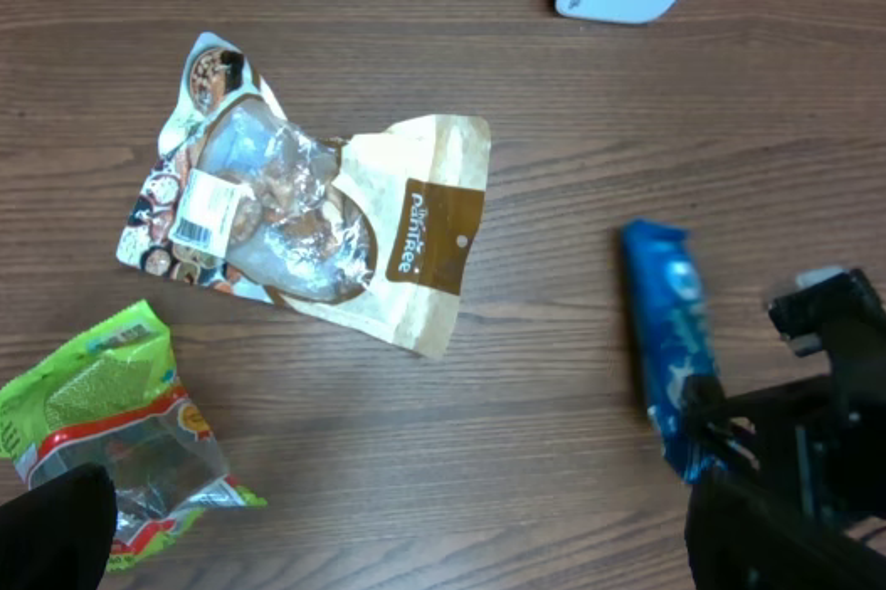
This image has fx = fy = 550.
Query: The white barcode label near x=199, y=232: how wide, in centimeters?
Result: 3.6 centimeters
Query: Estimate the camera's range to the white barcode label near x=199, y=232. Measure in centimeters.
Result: 34.3 centimeters
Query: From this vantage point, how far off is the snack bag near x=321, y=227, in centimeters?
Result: 35.5 centimeters
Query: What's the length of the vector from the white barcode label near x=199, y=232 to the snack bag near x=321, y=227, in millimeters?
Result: 77 millimeters
